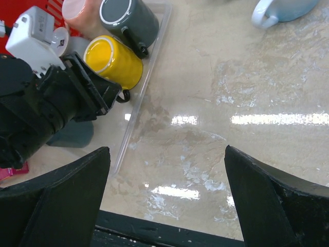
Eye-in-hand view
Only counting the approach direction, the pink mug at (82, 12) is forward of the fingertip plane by 13.6 in.
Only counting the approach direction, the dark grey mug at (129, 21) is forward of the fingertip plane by 11.3 in.
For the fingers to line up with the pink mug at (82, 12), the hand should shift 6.6 in left.
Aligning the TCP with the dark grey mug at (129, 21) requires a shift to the left.
